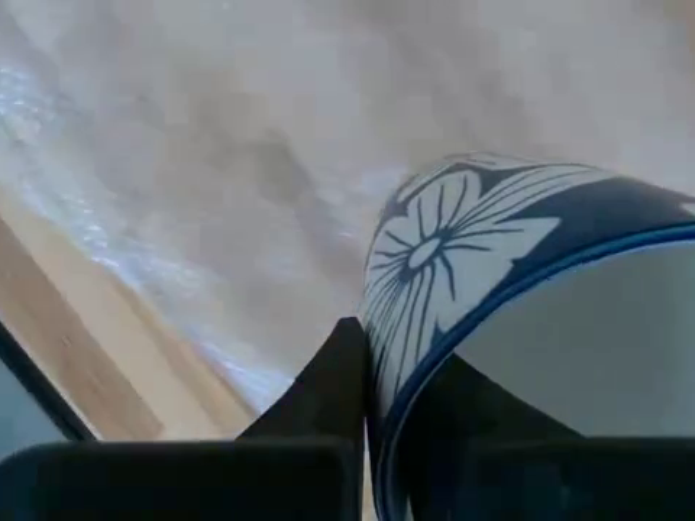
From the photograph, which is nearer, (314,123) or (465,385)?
(465,385)

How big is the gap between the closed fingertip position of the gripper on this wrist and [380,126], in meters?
0.16

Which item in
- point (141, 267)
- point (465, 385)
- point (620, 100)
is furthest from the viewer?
point (141, 267)

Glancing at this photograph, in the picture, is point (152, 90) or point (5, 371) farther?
point (5, 371)

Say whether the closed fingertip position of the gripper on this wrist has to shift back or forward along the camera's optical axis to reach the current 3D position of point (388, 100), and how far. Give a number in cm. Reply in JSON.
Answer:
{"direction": "forward", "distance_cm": 12.7}

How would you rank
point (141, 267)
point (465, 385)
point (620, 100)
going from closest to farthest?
point (465, 385)
point (620, 100)
point (141, 267)

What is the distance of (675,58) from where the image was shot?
0.22 metres

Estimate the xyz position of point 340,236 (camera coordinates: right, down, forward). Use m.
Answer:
(-0.004, -0.013, 0.257)

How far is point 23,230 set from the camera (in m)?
0.28

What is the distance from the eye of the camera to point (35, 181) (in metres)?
0.27

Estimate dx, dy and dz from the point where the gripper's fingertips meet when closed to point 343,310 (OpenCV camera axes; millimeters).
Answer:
(-10, 9, 158)

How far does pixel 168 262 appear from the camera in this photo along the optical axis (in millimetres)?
272

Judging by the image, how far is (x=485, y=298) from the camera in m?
0.07

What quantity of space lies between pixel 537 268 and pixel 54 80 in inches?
11.19

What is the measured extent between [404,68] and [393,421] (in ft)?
0.65

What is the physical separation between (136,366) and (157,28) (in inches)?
7.80

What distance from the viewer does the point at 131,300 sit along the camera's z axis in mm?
282

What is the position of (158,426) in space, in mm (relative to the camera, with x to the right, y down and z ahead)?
(-123, 108, 302)

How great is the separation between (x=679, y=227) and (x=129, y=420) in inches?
12.76

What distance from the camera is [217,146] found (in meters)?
0.25

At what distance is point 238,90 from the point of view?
244 millimetres

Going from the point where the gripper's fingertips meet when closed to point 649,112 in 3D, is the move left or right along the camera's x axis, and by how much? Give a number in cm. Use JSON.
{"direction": "right", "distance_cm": 13.5}

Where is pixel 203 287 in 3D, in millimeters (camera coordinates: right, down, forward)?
(-85, 16, 274)

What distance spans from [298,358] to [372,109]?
0.15m

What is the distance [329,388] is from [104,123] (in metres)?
0.25

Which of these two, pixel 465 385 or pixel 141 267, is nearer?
pixel 465 385

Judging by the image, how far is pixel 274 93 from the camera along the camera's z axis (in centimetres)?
24.2
